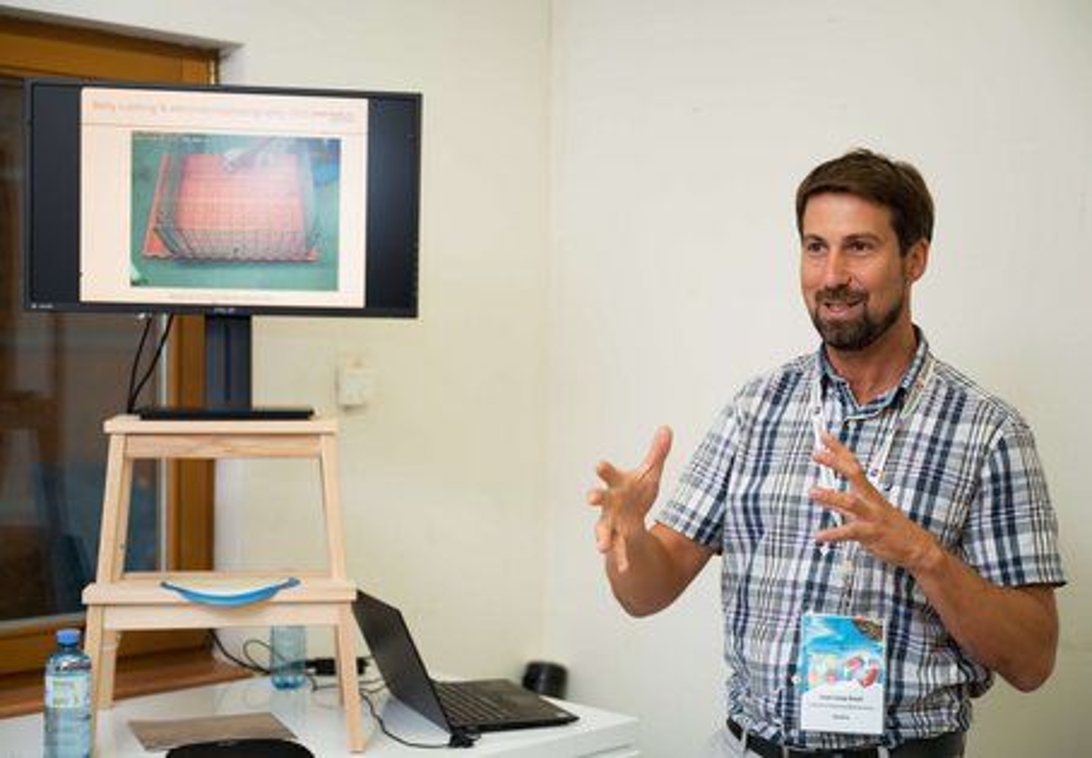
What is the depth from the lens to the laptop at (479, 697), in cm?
231.6
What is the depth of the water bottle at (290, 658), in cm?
258.6
